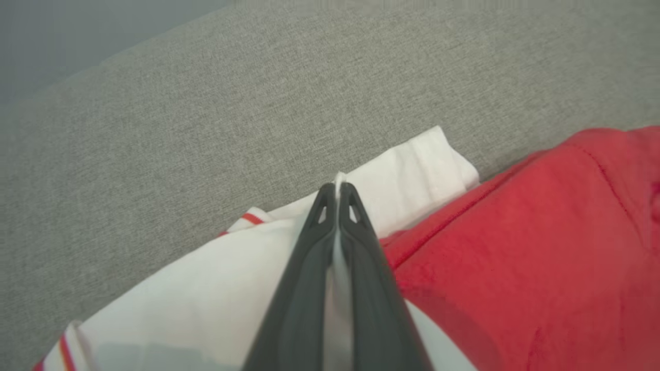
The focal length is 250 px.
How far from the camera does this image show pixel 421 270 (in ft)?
0.312

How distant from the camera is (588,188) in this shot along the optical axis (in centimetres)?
9.5

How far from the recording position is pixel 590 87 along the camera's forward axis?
146mm

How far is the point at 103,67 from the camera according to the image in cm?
17.5

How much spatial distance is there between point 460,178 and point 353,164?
54 millimetres

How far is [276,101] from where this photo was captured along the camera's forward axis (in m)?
0.151

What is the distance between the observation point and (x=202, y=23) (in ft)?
0.595

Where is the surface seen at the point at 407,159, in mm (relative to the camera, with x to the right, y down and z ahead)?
(40, -9, 130)

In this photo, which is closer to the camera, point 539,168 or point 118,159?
point 539,168

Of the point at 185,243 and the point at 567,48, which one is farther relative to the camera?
the point at 567,48

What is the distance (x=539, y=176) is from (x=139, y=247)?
189mm

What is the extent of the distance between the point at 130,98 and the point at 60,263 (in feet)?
0.343

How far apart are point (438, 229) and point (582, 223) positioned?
55 millimetres

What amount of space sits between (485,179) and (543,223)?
0.040m

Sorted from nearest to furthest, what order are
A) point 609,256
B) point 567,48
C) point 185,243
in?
point 609,256 → point 185,243 → point 567,48

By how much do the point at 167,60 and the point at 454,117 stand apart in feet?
0.621

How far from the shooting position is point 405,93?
14.8cm

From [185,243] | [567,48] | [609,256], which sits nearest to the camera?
[609,256]

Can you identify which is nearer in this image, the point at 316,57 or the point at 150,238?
the point at 150,238

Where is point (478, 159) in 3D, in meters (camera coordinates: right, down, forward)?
(0.080, -0.009, 0.135)

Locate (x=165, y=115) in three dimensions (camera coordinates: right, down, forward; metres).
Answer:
(-0.101, -0.037, 0.153)

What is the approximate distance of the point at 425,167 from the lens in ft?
0.417

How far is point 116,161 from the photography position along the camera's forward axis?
0.145m
